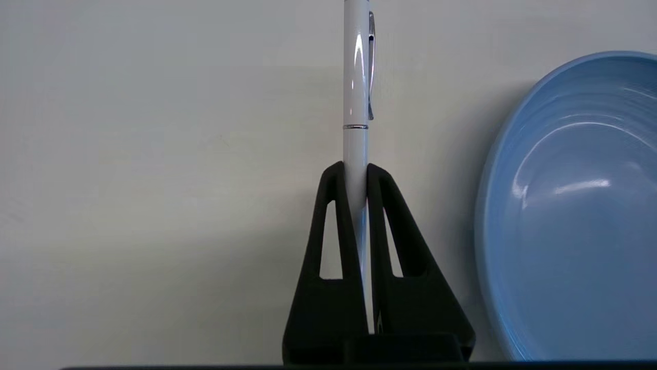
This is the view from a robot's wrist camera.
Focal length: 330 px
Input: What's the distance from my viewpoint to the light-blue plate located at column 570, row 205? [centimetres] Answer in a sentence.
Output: The light-blue plate located at column 570, row 205 appears at a camera distance of 17.9 centimetres.
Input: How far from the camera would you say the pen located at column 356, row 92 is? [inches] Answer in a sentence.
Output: From the lens, the pen located at column 356, row 92 is about 4.7 inches away.
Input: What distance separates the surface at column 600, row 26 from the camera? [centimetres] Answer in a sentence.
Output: In this image, the depth of the surface at column 600, row 26 is roughly 21.4 centimetres.
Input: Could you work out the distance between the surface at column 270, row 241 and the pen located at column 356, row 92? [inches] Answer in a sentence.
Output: Taking depth into account, the surface at column 270, row 241 and the pen located at column 356, row 92 are 2.9 inches apart.
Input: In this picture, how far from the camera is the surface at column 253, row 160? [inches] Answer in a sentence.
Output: The depth of the surface at column 253, row 160 is 5.9 inches.
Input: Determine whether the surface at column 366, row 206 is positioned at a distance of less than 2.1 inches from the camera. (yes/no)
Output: No
